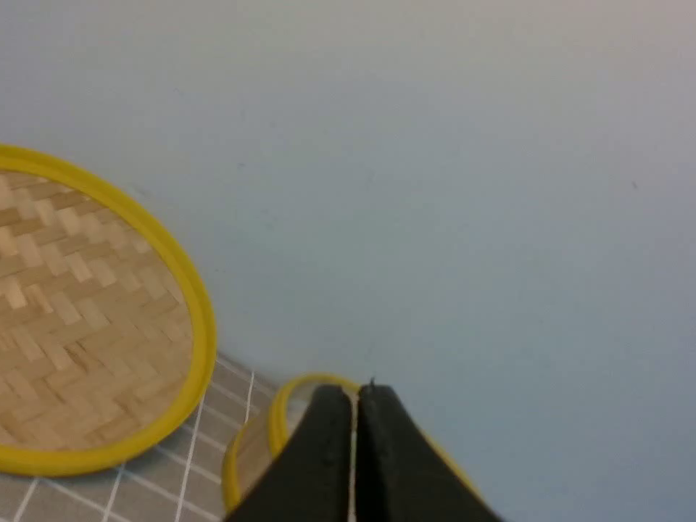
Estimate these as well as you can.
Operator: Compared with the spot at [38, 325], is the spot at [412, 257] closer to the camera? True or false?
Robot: false
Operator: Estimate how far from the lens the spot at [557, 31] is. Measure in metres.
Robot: approx. 0.55m
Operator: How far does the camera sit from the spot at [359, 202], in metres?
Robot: approx. 0.61m
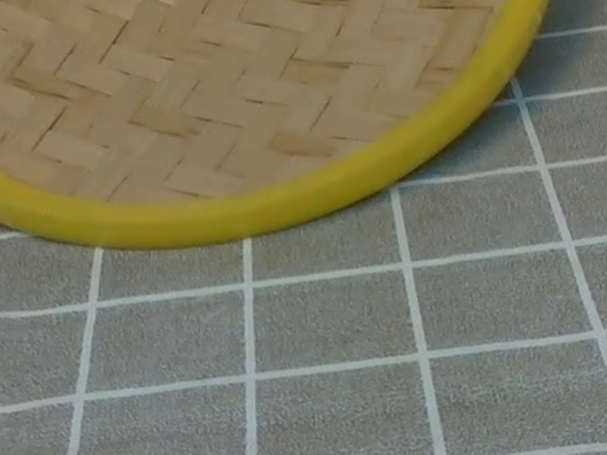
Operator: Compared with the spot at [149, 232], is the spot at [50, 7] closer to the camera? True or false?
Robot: false
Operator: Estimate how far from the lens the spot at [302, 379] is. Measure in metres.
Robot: approx. 0.33m
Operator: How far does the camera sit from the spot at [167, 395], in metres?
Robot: approx. 0.33m
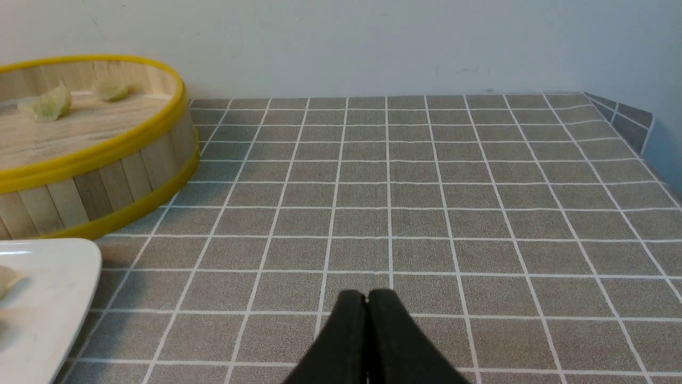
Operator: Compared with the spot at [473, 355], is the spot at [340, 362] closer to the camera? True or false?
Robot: true
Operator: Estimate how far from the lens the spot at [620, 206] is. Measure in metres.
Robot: approx. 0.39m
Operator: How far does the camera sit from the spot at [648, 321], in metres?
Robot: approx. 0.29m
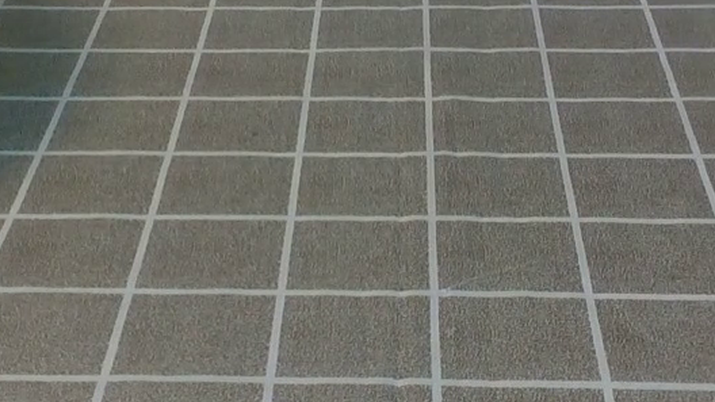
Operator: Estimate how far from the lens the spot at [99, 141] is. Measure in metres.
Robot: approx. 0.45m
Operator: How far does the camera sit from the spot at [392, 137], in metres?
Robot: approx. 0.44m
